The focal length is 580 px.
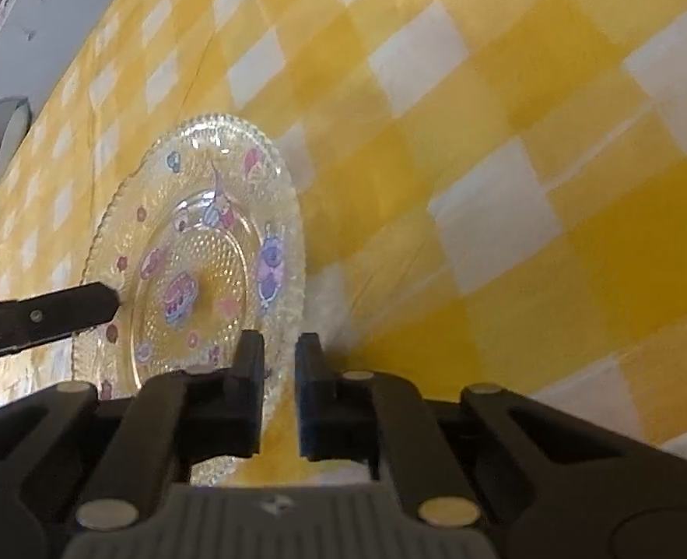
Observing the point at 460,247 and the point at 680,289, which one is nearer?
the point at 680,289

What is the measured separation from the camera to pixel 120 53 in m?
0.330

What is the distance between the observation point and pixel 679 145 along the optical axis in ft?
0.355

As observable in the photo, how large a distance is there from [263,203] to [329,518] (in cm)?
13.5

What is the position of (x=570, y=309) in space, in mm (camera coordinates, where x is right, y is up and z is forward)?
(50, -7, 122)

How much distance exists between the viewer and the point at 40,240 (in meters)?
0.365

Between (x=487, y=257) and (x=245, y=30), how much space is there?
0.157 metres

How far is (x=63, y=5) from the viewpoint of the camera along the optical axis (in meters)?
1.443

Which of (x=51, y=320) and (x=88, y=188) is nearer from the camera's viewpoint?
(x=51, y=320)

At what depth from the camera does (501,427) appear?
0.265 feet

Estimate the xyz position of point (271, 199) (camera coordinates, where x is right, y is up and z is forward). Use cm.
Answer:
(-2.3, 2.5, 18.2)

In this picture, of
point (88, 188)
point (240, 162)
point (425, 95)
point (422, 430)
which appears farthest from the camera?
point (88, 188)

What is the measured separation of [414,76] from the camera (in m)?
0.163

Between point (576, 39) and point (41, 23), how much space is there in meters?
1.804

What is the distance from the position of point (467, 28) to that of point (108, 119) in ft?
0.796

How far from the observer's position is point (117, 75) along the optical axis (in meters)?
0.325

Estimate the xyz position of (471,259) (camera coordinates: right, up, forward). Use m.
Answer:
(0.031, 0.004, 0.141)

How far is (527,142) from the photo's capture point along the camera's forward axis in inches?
5.32

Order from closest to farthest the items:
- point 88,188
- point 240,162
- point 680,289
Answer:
point 680,289, point 240,162, point 88,188

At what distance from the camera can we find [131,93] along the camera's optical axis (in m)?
0.304

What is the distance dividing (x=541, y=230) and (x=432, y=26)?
0.074 m

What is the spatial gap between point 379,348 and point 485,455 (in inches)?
2.94
